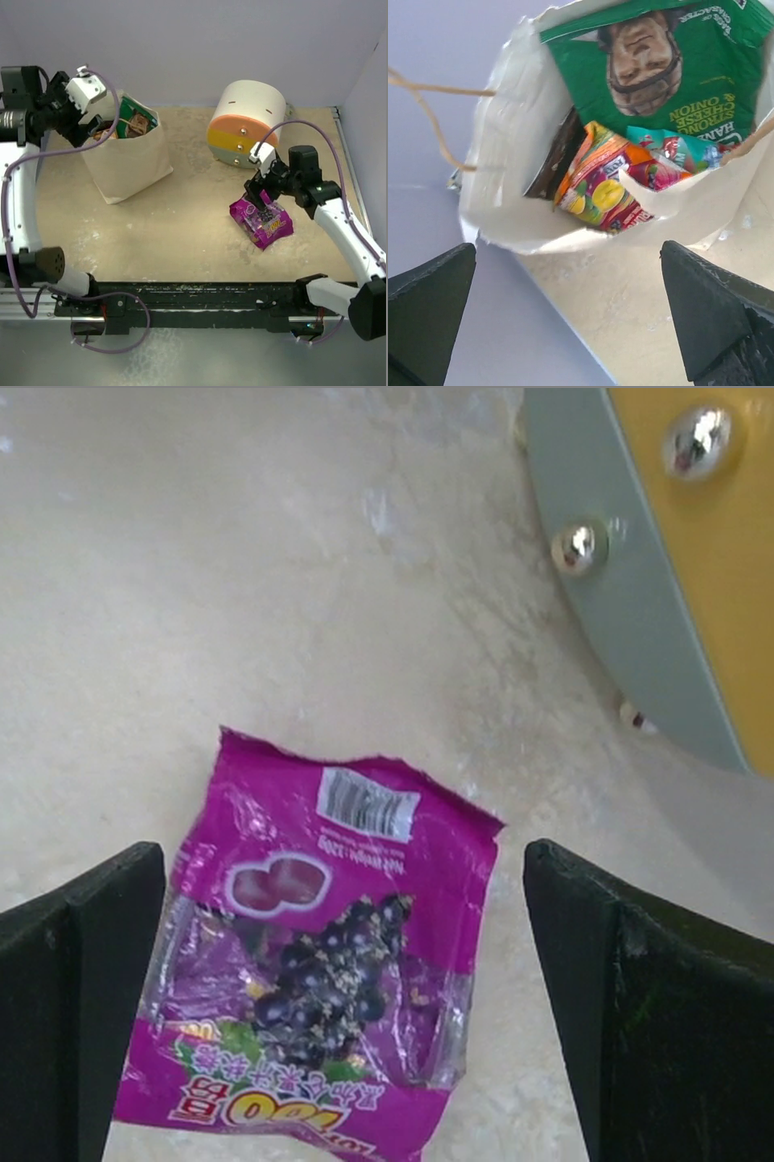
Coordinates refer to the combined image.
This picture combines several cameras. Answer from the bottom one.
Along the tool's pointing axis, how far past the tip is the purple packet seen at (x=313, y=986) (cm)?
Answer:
1.4 cm
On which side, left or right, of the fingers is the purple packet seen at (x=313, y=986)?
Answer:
Left
